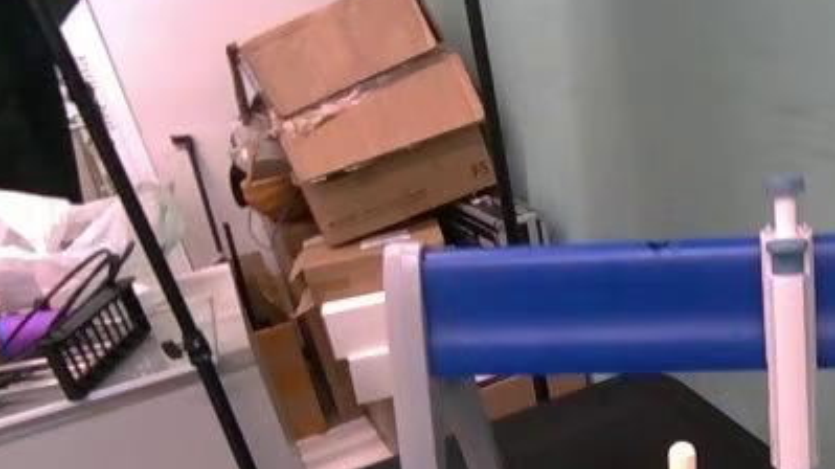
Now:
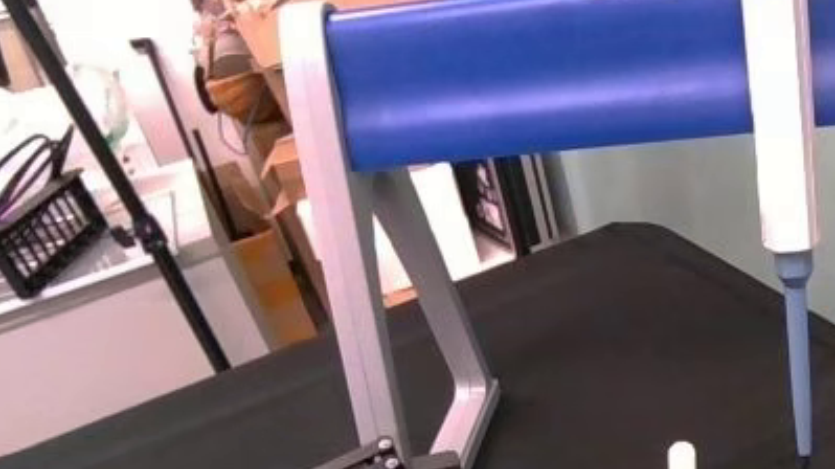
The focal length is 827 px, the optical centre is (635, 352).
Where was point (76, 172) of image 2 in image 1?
[129, 281]
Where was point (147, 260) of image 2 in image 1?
[189, 369]
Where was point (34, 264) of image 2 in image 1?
[83, 366]
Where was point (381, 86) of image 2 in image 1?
[464, 314]
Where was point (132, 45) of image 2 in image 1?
[173, 140]
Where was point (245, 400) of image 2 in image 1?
out of view
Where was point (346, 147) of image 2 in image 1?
[429, 358]
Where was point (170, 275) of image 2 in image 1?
[211, 385]
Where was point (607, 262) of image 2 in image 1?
[624, 412]
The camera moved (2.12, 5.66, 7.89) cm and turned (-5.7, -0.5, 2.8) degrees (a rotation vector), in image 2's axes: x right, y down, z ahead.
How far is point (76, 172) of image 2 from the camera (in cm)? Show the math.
Match in image 1: (129, 281)
Lens distortion: small
Without the rotation = (129, 281) rotated by (5.7, 0.5, -2.8) degrees = (128, 223)
Disparity in x = 128 - 76 = 52 px
Pixels from centre = 128 - 635 = -507 px
Depth = (focal length * move right - pixels from centre * move ahead) / disparity = (827 * 2.12 - (-507) * 7.89) / 52 = (1753.24 - (-4000.23)) / 52 = 5753.47 / 52 = 110.6 cm
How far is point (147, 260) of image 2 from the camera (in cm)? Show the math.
Match in image 1: (189, 369)
Lens distortion: small
Without the rotation = (189, 369) rotated by (5.7, 0.5, -2.8) degrees = (197, 308)
Disparity in x = 197 - 147 = 50 px
Pixels from centre = 197 - 635 = -438 px
Depth = (focal length * move right - pixels from centre * move ahead) / disparity = (827 * 2.12 - (-438) * 7.89) / 50 = (1753.24 - (-3455.82)) / 50 = 5209.06 / 50 = 104.2 cm
